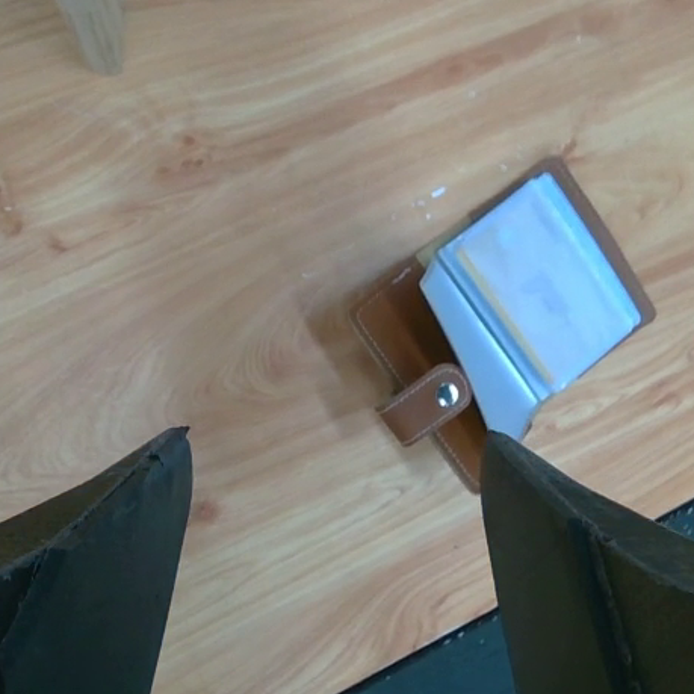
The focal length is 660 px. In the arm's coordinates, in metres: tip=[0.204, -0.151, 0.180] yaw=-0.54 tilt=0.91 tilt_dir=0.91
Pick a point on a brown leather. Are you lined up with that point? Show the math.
Brown leather: at (412, 413)
Where the gripper would land if lowered vertically: (278, 406)
Error right in the picture ≈ 0.051 m
Error up in the picture ≈ 0.000 m
Picture right, in the arm's axes = (cos(yaw), sin(yaw)) = (cos(-0.54), sin(-0.54)) = (0.858, -0.514)
Picture up, in the arm's axes = (-sin(yaw), cos(yaw)) = (0.514, 0.858)
Move = error right × picture right + error up × picture up = 0.051 × (0.858, -0.514) + 0.000 × (0.514, 0.858) = (0.044, -0.026) m
Target = tip + move = (0.204, -0.151) + (0.044, -0.026) = (0.248, -0.177) m
Length of the move = √(0.044² + (-0.026)²) = 0.051 m
Lined up (within 0.02 m)? 0.051 ≥ 0.02, so no
